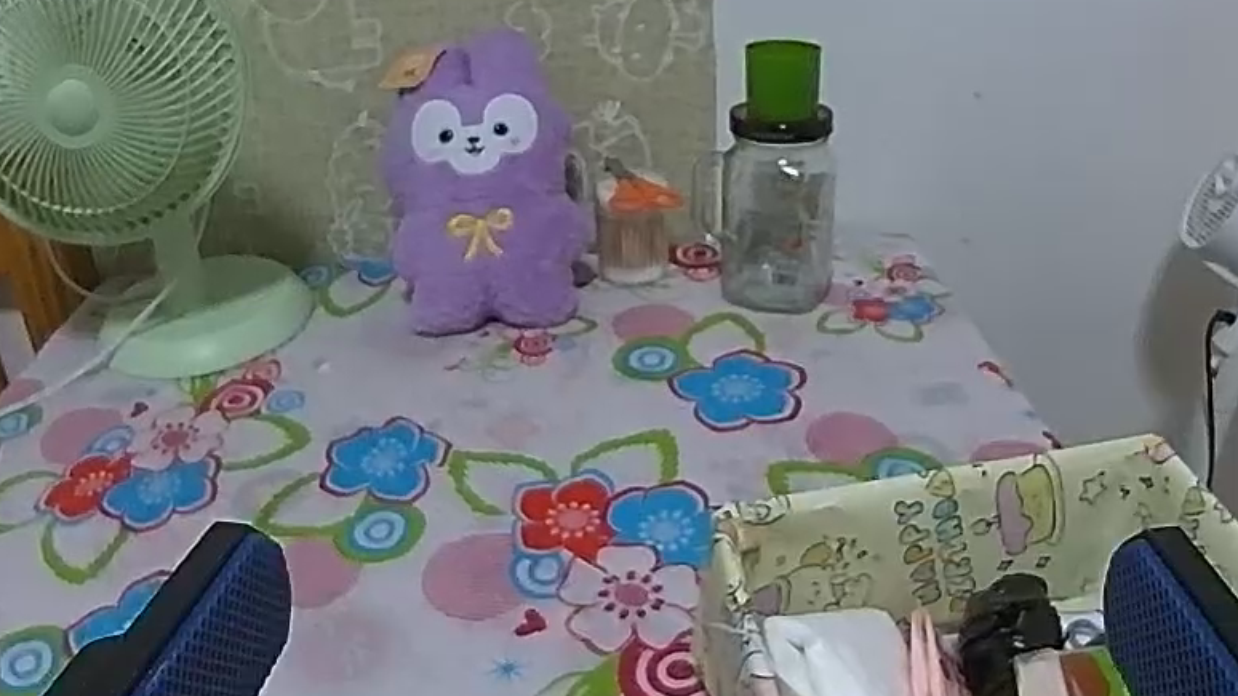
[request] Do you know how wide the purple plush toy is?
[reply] 13 cm
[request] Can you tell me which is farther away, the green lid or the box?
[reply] The green lid
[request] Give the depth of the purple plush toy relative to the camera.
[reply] 67 cm
